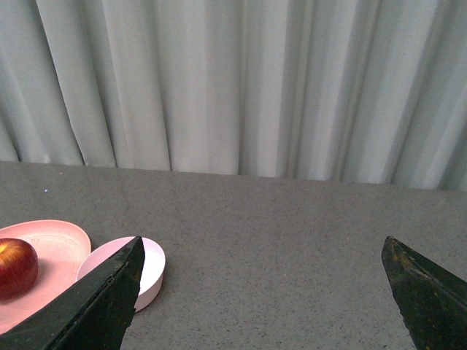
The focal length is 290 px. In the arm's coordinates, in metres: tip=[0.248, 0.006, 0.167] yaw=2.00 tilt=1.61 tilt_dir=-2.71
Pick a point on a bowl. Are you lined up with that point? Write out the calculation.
Bowl: pixel (152, 265)
Spot straight below the gripper: below the picture
Offset right in the picture ≈ -0.136 m
Offset up in the picture ≈ 0.247 m
Picture right, in the arm's axes = (cos(yaw), sin(yaw)) = (cos(2.00), sin(2.00)) = (-0.416, 0.909)
Picture up, in the arm's axes = (-sin(yaw), cos(yaw)) = (-0.909, -0.416)
Move = offset right × picture right + offset up × picture up = -0.136 × (-0.416, 0.909) + 0.247 × (-0.909, -0.416) = (-0.168, -0.226) m
New position = tip + move = (0.248, 0.006) + (-0.168, -0.226) = (0.080, -0.220) m
Length of the move = √((-0.168)² + (-0.226)²) = 0.282 m
Lined up (within 0.02 m)? 0.282 ≥ 0.02, so no
